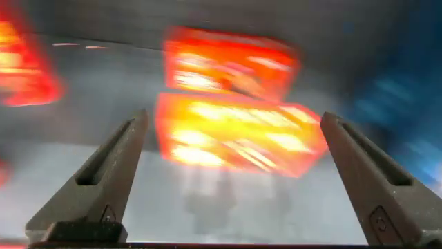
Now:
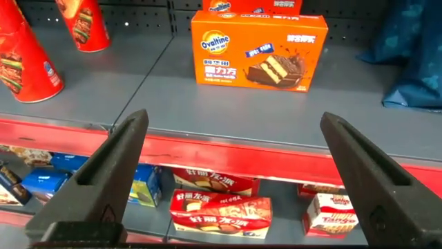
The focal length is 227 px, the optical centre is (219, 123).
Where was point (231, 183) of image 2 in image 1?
hidden
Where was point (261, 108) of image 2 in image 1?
[241, 199]
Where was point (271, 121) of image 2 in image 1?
[252, 217]
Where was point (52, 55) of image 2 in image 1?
out of view
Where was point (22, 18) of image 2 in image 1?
out of view
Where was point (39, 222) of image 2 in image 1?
on the gripper
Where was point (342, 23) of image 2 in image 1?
[317, 74]
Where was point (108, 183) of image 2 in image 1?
on the gripper
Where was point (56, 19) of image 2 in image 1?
out of view
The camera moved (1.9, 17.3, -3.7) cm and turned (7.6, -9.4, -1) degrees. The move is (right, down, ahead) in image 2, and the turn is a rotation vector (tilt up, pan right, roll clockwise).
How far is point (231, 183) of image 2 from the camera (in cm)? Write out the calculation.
Same point in image 1: hidden, so can't triangulate
Depth by eye ≈ 58.2 cm
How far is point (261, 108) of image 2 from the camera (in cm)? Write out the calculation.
Same point in image 1: (241, 199)
Lens distortion: small
Corrected for the turn = (241, 199) rotated by (-7.6, 9.4, 1) degrees = (280, 238)
Parallax in y = 238 - 108 = 130 px
Pixels from centre = 238 - 123 = 115 px
Depth = (focal length · move down - pixels from centre · move ahead) / parallax = (227 · 17.3 - 115 · (-3.7)) / 130 = (3927.1 - (-425.5)) / 130 = 4352.6 / 130 = 33.5 cm
